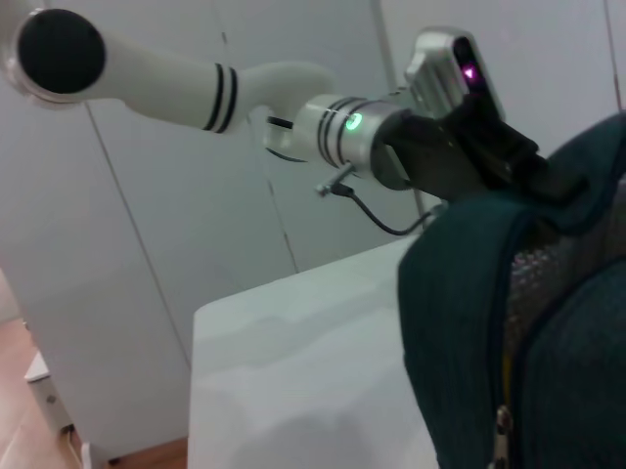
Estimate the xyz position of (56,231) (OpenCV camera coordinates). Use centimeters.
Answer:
(-67.4, -1.4, 153.0)

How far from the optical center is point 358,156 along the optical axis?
0.452m

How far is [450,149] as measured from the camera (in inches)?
14.04

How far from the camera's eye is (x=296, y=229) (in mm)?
1568

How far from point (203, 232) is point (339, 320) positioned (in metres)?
0.927

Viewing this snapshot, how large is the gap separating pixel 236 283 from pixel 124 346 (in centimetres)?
36.4

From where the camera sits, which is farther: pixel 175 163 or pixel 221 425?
pixel 175 163

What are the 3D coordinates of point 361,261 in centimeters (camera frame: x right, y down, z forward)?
(6.1, 3.6, 86.3)

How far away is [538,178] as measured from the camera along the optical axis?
31.3 cm

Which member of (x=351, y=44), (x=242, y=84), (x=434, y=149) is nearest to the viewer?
(x=434, y=149)

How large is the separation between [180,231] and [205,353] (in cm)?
89.4

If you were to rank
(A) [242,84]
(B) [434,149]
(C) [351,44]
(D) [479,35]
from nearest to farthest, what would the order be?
1. (B) [434,149]
2. (A) [242,84]
3. (D) [479,35]
4. (C) [351,44]

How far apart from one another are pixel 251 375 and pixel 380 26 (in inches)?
40.93

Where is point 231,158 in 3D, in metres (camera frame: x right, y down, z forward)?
(-0.223, -0.197, 1.497)

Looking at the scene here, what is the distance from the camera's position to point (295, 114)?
544 millimetres

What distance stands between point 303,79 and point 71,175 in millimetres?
1117

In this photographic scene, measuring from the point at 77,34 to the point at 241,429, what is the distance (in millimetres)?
358

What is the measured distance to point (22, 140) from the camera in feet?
4.756

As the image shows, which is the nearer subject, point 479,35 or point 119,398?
point 479,35

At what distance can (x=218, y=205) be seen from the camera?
5.039 ft

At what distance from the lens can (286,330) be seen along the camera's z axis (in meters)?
0.709

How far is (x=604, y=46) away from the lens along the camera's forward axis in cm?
69.9

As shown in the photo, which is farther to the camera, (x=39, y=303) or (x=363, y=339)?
(x=39, y=303)
